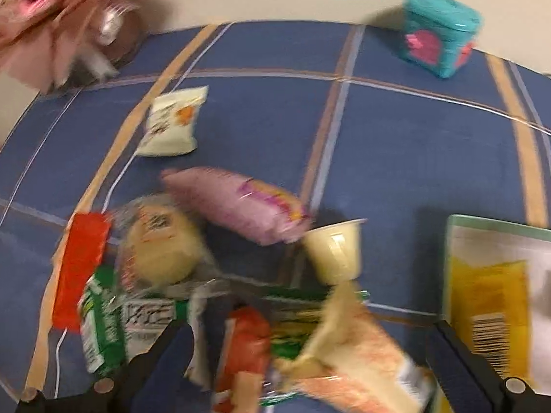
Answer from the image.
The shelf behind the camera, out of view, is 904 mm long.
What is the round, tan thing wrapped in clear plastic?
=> It looks like a bun in a clear plastic wrapper.
Which one is less deep in the scene, the teal toy box at [440, 33] or the orange-and-cream packet at [356, 364]? Return JSON.
=> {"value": "orange-and-cream packet"}
Could you estimate how far the green packet at [114, 325] is from the camera, in mm? A rough figure will do. Return JSON.
=> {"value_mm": 168}
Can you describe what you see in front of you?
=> An assortment of packaged foods and a small cup lie on a blue checked cloth, with a box holding a yellow packet on the right and dark gripper fingers at the bottom edge.
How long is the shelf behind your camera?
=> The shelf is 904 mm long.
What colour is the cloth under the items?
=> Mostly blue
